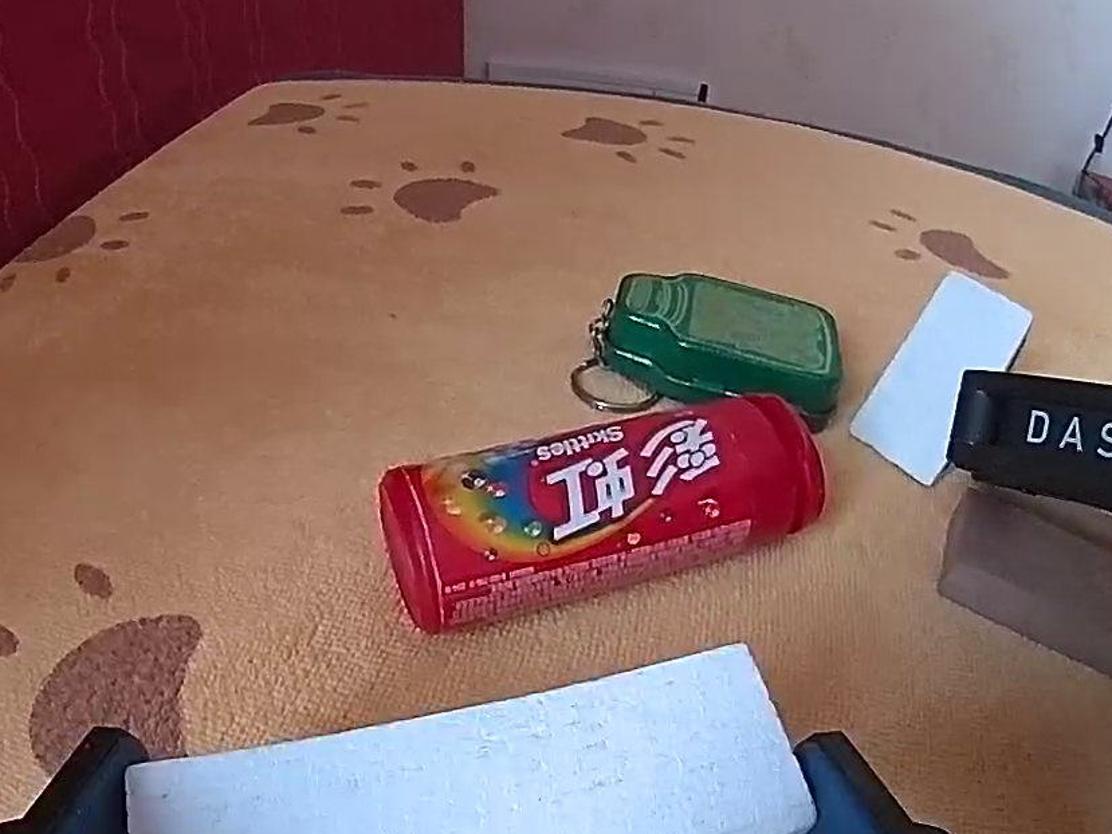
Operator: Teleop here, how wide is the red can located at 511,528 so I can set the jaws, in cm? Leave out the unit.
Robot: 3.1
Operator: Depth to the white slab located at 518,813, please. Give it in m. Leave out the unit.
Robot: 0.099
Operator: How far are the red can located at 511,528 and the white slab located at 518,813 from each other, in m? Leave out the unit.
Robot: 0.060
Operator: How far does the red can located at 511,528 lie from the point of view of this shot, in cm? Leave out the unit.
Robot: 14.8
